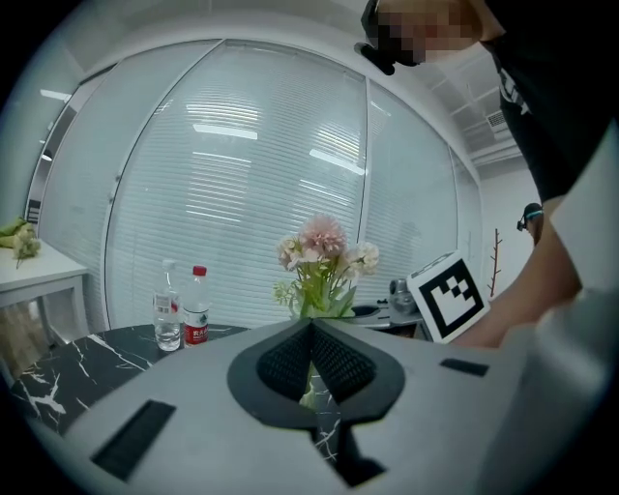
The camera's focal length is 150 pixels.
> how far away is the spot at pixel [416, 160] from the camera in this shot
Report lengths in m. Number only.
0.786
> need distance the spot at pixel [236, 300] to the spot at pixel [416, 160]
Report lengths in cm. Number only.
131.6
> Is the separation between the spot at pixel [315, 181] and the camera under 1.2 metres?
Yes.
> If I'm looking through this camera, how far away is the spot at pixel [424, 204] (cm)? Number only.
79.2
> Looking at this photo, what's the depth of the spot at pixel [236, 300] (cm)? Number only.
50.1
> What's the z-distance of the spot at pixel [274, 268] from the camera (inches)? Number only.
21.5
